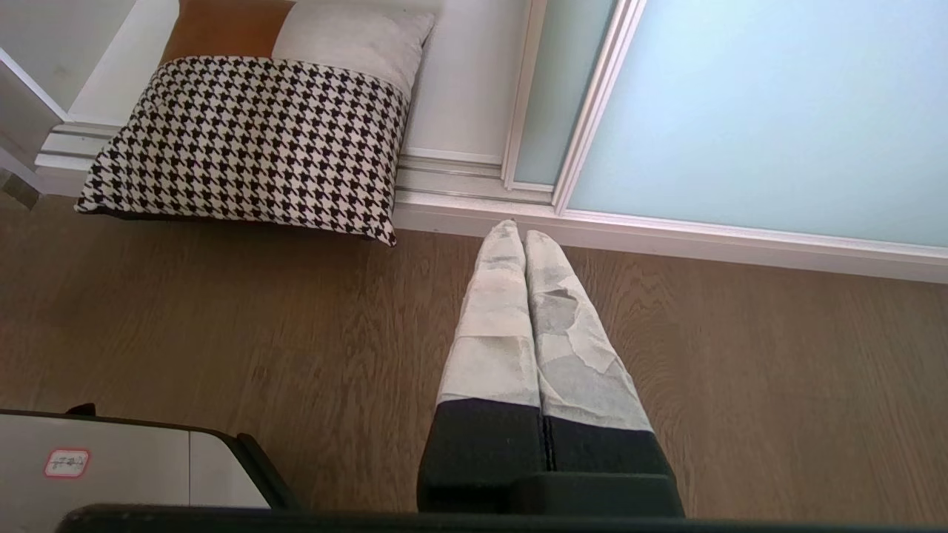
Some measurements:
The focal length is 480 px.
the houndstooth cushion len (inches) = 14.2
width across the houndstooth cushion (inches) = 8.9
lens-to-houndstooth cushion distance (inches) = 24.4
